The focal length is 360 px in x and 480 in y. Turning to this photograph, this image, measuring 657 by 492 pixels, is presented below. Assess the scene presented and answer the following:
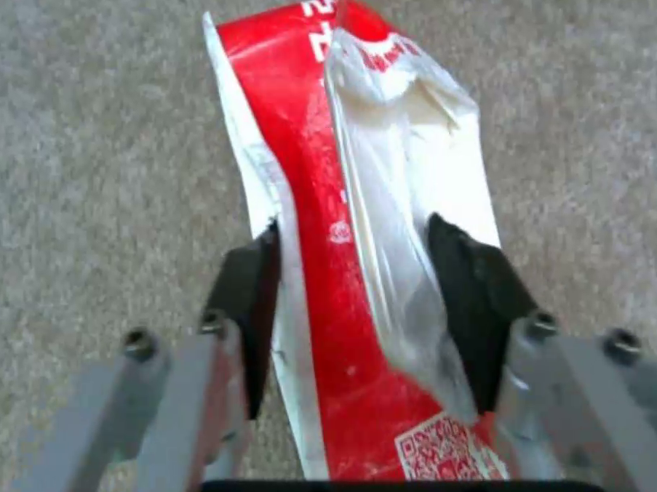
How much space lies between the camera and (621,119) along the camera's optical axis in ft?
0.51

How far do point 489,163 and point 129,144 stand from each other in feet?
0.49

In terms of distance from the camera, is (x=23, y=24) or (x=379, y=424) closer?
(x=379, y=424)

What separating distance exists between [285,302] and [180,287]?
0.156 ft

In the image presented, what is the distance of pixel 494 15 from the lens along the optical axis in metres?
0.16

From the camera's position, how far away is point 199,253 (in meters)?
0.14

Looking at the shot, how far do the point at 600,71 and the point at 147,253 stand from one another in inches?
7.93

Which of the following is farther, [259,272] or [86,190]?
[86,190]

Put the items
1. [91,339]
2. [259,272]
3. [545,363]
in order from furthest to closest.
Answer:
1. [91,339]
2. [259,272]
3. [545,363]

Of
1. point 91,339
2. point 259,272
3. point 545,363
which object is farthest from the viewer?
point 91,339

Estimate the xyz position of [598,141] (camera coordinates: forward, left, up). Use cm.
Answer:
(15.2, -11.6, 3.4)

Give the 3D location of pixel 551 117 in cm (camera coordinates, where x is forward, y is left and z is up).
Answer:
(15.3, -9.6, 4.2)

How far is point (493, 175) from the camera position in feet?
0.48

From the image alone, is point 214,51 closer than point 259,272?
No

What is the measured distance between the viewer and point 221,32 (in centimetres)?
13.8

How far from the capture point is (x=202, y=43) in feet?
0.50

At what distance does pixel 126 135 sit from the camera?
0.14 m

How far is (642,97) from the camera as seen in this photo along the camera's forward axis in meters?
0.16

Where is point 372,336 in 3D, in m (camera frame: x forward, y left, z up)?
(0.114, -0.014, -0.022)

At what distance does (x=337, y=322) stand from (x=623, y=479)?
7.4 cm

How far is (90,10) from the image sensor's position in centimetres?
15.3

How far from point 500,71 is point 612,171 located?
2.22 inches

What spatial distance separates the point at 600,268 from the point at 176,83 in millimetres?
184
